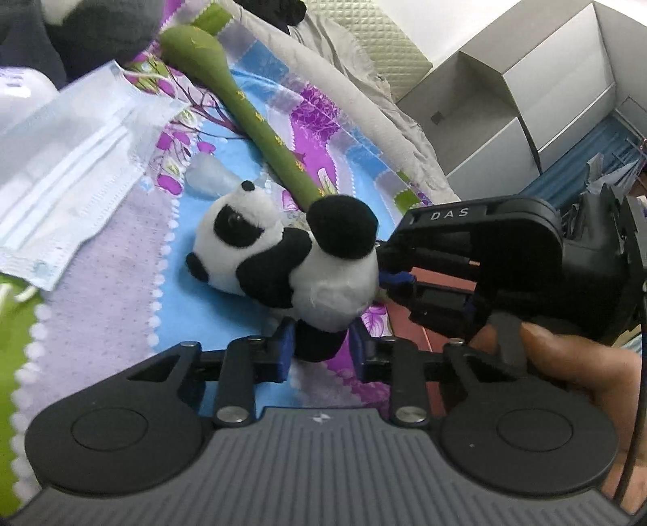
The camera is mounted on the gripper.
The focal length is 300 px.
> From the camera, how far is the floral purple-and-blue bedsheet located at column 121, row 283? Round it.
Roughly 5 in.
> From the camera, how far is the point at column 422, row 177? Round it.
Roughly 26 in.
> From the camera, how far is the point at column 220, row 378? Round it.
Roughly 3 in.
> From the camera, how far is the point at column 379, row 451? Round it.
Roughly 2 in.
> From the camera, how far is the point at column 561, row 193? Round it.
Roughly 73 in.
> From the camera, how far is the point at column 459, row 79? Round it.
Roughly 68 in.
